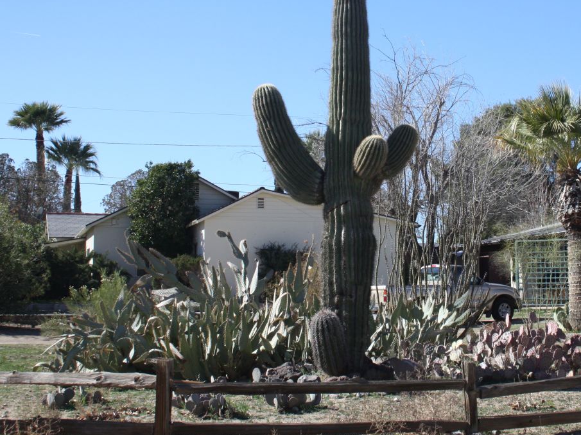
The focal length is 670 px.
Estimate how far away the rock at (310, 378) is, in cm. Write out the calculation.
Opposite edges: (296, 379), (320, 378)
Real span ≈ 25.9 cm
Apparent span = √((320 - 296)² + (379 - 378)²) = 24 px
Depth = focal length × real span / apparent span = 670 × 25.9 / 24 = 723.0 cm
